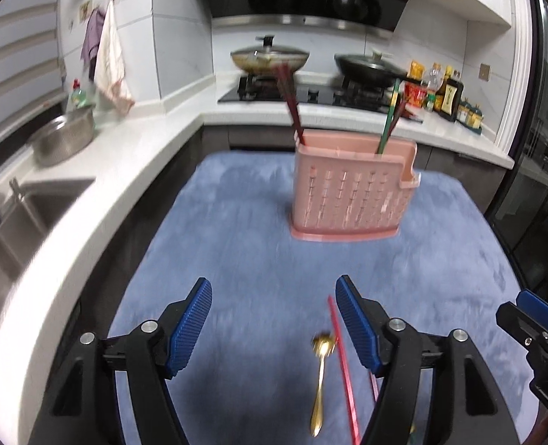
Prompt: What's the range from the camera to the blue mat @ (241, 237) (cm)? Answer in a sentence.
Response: The z-distance from the camera to the blue mat @ (241, 237) is 35.5 cm.

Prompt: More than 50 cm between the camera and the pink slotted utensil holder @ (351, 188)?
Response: No

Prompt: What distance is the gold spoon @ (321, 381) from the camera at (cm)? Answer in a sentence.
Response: In camera coordinates, the gold spoon @ (321, 381) has a depth of 20.6 cm.

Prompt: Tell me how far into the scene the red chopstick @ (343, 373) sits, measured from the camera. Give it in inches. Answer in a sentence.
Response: The range from the camera to the red chopstick @ (343, 373) is 8.2 in.

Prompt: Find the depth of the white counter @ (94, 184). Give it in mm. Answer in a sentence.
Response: In camera coordinates, the white counter @ (94, 184) has a depth of 357 mm.

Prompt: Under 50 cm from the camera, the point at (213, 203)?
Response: Yes

